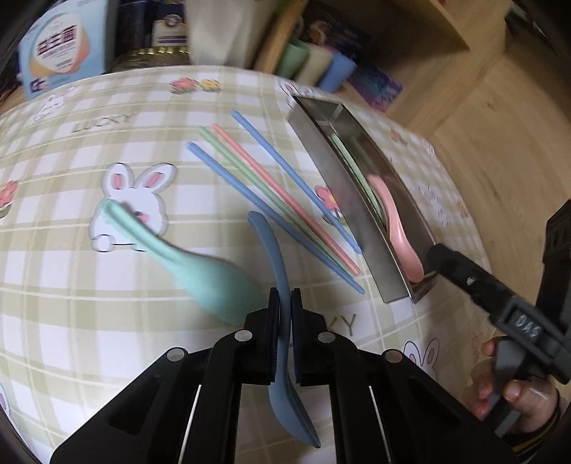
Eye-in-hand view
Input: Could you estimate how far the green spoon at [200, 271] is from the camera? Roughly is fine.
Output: 14 centimetres or so.
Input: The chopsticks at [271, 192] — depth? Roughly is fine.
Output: Depth: 20 centimetres.
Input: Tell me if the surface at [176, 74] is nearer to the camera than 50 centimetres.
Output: yes
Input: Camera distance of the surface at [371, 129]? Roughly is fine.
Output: Looks like 38 centimetres.
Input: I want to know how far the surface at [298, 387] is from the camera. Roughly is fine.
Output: I'd say 14 centimetres.
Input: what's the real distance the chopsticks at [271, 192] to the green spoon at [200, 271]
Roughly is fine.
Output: I'd say 10 centimetres.
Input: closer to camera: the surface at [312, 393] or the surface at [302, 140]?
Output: The surface at [312, 393], by the look of it.
